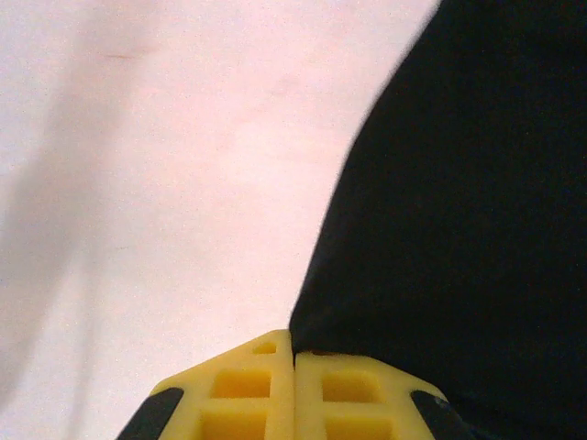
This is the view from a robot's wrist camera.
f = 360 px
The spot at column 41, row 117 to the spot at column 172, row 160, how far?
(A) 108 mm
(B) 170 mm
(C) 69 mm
B
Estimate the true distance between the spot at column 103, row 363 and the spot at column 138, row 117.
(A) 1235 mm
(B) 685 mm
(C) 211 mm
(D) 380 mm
C
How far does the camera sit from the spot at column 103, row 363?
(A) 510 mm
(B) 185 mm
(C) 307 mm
C
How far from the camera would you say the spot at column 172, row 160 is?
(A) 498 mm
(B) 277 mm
B
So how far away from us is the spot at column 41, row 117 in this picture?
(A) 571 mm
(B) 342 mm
B
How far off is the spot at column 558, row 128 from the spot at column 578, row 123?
8 mm
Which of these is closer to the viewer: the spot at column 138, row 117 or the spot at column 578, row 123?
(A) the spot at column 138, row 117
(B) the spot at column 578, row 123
B
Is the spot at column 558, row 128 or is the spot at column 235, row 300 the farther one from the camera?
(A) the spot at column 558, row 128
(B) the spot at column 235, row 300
B
